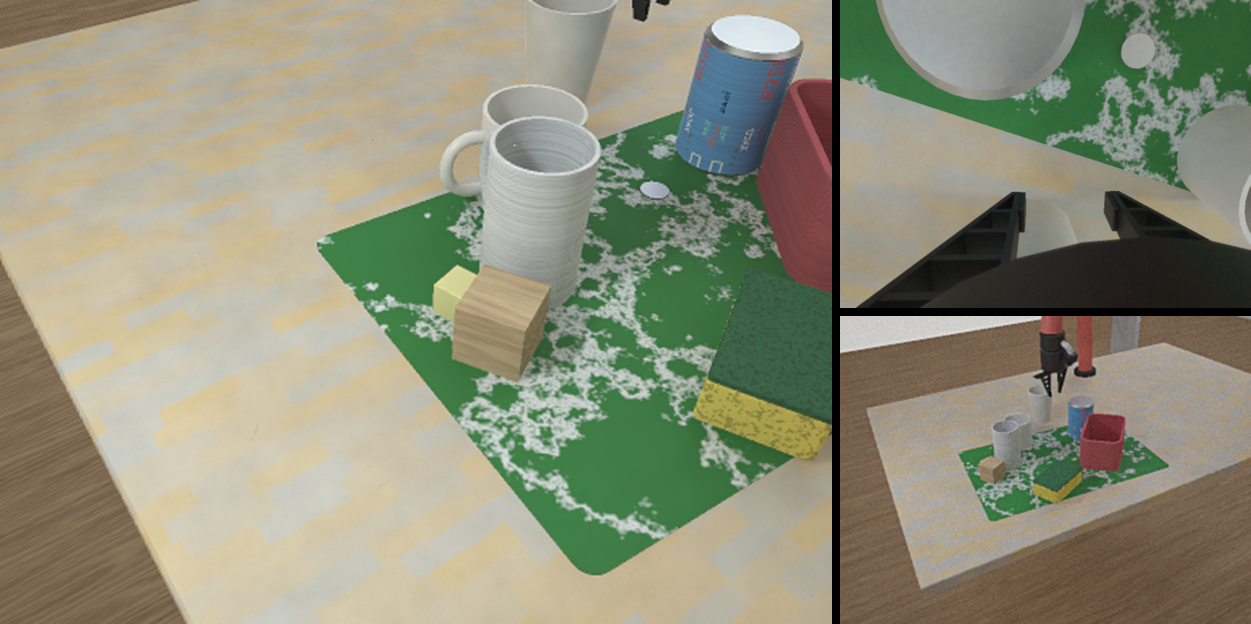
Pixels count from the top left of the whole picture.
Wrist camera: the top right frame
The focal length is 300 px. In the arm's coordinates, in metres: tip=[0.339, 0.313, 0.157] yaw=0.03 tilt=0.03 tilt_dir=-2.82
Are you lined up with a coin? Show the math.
Coin: pixel (1138, 51)
Going straight down, the gripper lands at: (1057, 134)
Gap right in the picture ≈ 0.055 m
Gap up in the picture ≈ 0.059 m
Picture right, in the arm's axes = (cos(yaw), sin(yaw)) = (cos(0.03), sin(0.03)) = (1.000, 0.030)
Picture up, in the arm's axes = (-sin(yaw), cos(yaw)) = (-0.030, 1.000)
Move = gap right · picture right + gap up · picture up = 0.055 · (1.000, 0.030) + 0.059 · (-0.030, 1.000) = (0.053, 0.061) m
Goal = tip + move = (0.339, 0.313) + (0.053, 0.061) = (0.392, 0.374) m
Length of the move = √(0.053² + 0.061²) = 0.081 m
Lined up (within 0.02 m)? 0.081 ≥ 0.02, so no
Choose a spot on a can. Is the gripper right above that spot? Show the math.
Can: pixel (983, 42)
Going straight down, the gripper lands at: (1057, 134)
Gap right in the picture ≈ -0.030 m
Gap up in the picture ≈ 0.059 m
Picture right, in the arm's axes = (cos(yaw), sin(yaw)) = (cos(0.03), sin(0.03)) = (1.000, 0.030)
Picture up, in the arm's axes = (-sin(yaw), cos(yaw)) = (-0.030, 1.000)
Move = gap right · picture right + gap up · picture up = -0.030 · (1.000, 0.030) + 0.059 · (-0.030, 1.000) = (-0.032, 0.058) m
Goal = tip + move = (0.339, 0.313) + (-0.032, 0.058) = (0.307, 0.371) m
Length of the move = √((-0.032)² + 0.058²) = 0.066 m
Lined up (within 0.02 m)? 0.066 ≥ 0.02, so no
